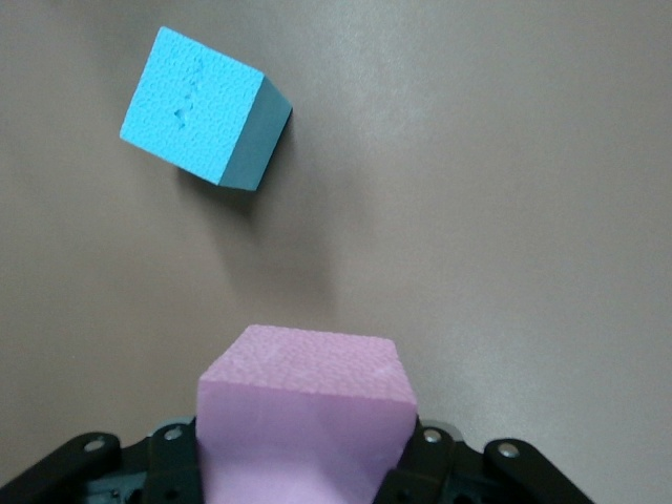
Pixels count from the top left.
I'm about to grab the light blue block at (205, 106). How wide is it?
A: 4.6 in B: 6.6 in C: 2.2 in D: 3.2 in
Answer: D: 3.2 in
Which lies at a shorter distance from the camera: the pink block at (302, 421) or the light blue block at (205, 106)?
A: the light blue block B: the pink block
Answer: B: the pink block
